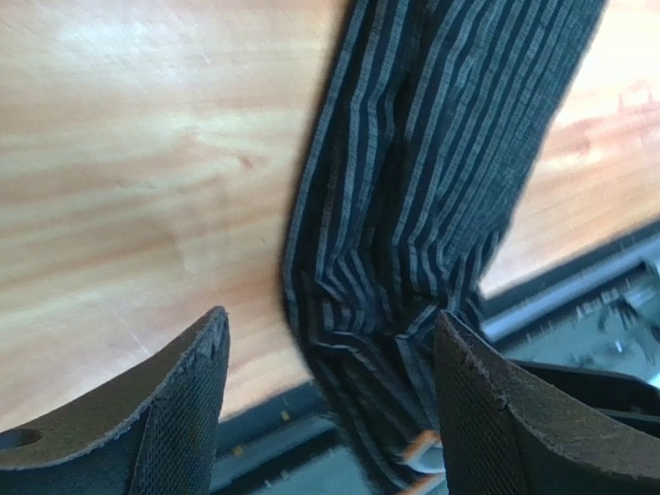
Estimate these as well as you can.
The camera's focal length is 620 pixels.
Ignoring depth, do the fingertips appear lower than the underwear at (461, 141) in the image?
yes

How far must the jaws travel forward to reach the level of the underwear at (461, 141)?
6.6 cm

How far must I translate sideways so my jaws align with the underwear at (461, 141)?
3.9 cm right

